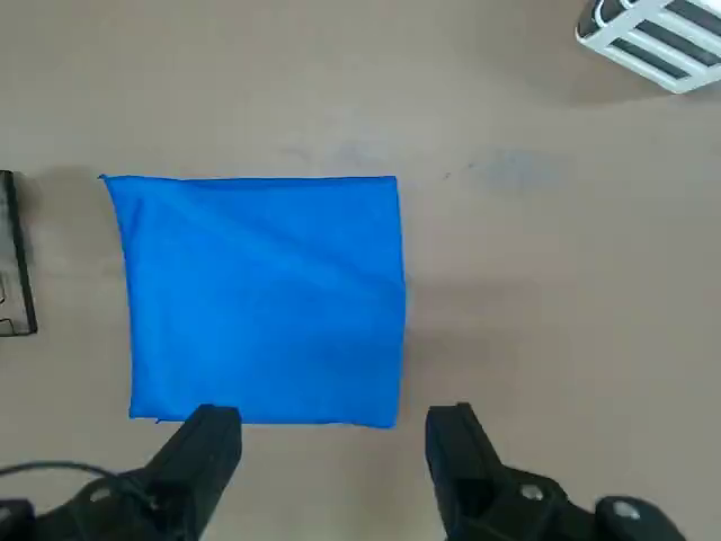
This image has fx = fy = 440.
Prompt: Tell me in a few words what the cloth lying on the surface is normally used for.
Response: Wiping and drying things

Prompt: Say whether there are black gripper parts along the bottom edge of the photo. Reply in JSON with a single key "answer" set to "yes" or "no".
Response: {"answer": "yes"}

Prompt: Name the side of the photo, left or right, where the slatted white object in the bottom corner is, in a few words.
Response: It's in the top right corner, not the bottom.

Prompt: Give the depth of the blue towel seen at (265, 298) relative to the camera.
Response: Its depth is about 24 inches.

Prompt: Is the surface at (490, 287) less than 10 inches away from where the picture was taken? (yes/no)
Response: no

